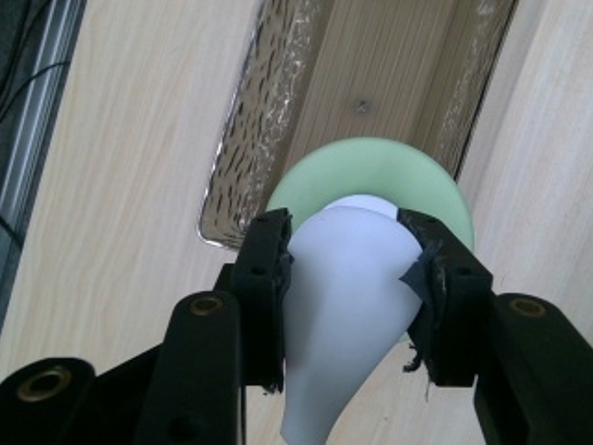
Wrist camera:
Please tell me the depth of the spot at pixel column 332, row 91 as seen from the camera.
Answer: 12.9 inches
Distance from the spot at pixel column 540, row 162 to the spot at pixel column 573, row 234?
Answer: 2.4 inches
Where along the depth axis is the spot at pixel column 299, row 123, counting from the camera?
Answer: 13.2 inches
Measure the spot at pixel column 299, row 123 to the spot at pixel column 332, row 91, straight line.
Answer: 1.5 inches
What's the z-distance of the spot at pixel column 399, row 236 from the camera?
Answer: 3.9 inches
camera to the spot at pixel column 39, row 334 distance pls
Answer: 15.7 inches
